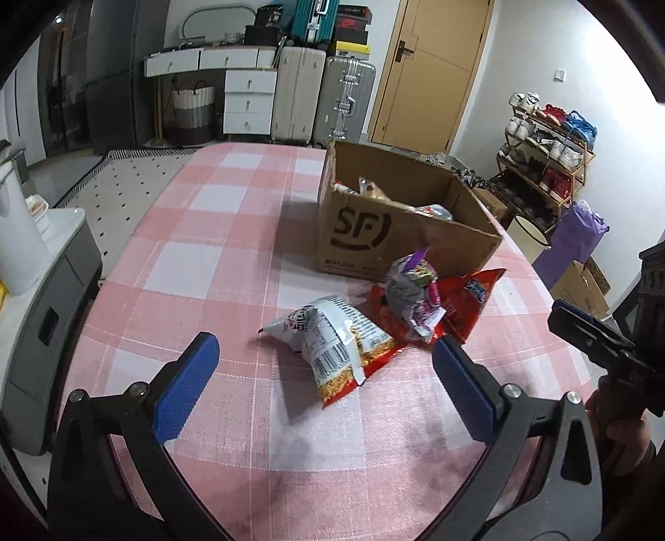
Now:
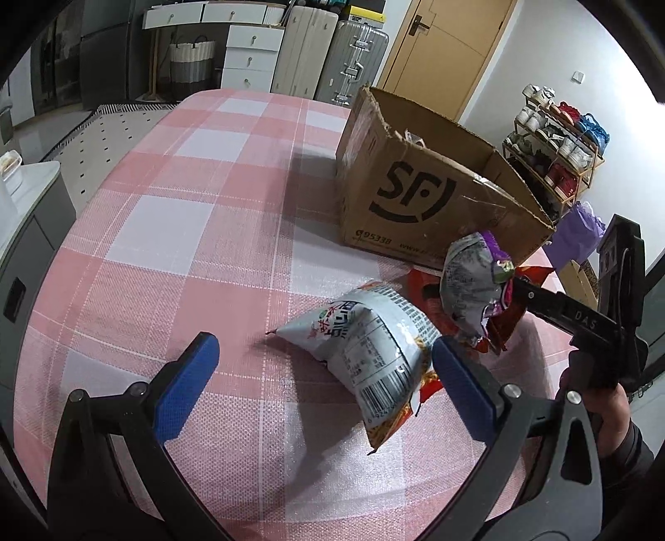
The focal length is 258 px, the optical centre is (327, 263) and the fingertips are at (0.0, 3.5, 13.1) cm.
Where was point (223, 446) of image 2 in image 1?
[227, 409]
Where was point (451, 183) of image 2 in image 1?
[387, 217]
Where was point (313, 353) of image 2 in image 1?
[290, 346]
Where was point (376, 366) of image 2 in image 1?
[320, 344]
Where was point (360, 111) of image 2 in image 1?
[326, 164]
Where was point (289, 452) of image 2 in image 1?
[273, 414]
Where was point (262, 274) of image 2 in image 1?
[258, 295]
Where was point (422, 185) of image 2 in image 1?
[365, 221]
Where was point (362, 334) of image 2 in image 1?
[313, 323]
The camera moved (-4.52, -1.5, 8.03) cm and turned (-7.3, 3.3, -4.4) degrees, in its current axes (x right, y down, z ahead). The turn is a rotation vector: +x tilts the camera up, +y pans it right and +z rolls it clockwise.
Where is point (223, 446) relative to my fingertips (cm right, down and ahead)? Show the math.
Match in image 1: (227, 409)
Lens distortion: too large to triangulate
Depth by eye ≈ 11.6 cm
Right of the camera ≈ -6.2 cm
Down from the camera ≈ 11.0 cm
From the fingertips = (right, down, depth) - fingertips = (-6.2, 11.0, 11.6) - (0.0, 3.5, 13.1) = (-6.2, 7.5, -1.5) cm
Is that point where the fingertips would close? no
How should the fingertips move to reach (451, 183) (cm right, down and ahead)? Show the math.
Match in image 1: (387, 217)
Lens distortion: too large to triangulate
Depth by eye ≈ 18.9 cm
Right of the camera ≈ 10.3 cm
Down from the camera ≈ -6.6 cm
From the fingertips = (right, down, depth) - fingertips = (10.3, -6.6, 18.9) - (0.0, 3.5, 13.1) = (10.3, -10.1, 5.8) cm
Is that point where the fingertips would close? no
